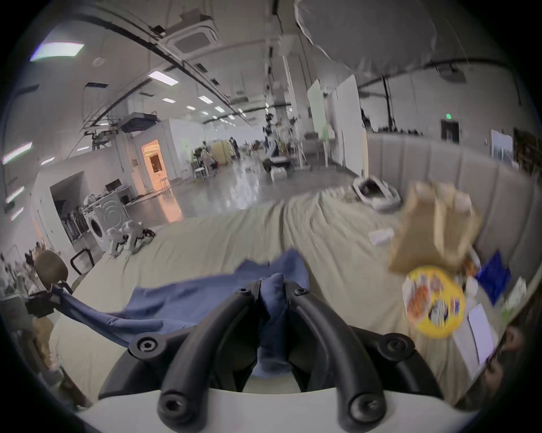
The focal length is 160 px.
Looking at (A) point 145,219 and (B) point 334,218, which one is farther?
(A) point 145,219

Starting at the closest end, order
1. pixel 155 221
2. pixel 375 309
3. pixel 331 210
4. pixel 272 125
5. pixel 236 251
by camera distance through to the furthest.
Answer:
pixel 375 309, pixel 236 251, pixel 331 210, pixel 155 221, pixel 272 125

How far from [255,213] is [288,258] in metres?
0.386

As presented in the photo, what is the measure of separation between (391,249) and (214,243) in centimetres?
63.2

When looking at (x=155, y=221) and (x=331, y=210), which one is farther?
(x=155, y=221)

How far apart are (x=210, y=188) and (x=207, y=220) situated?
3107 mm

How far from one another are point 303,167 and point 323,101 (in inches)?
66.96

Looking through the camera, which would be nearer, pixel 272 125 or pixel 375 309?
pixel 375 309

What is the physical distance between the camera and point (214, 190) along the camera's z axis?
3.406 m

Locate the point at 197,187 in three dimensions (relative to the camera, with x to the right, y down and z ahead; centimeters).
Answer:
(-202.8, -81.7, 409.3)

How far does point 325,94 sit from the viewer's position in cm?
297.3

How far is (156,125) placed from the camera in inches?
199.06

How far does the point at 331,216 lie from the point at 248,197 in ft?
6.731

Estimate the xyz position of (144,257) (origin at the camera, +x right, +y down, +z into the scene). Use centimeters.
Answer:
(-63.5, 20.6, 63.1)

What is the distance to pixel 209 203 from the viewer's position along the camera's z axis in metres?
2.712

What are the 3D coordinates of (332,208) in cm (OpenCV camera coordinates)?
(27.5, -3.8, 69.1)

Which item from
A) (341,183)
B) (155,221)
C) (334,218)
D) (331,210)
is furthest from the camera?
(155,221)

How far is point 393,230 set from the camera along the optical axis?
0.458m

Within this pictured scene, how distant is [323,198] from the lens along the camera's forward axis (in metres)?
0.797

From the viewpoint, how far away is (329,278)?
0.382m

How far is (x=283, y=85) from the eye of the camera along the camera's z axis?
531.9 centimetres

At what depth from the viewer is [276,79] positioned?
5191 millimetres

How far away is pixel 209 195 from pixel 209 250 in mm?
2847
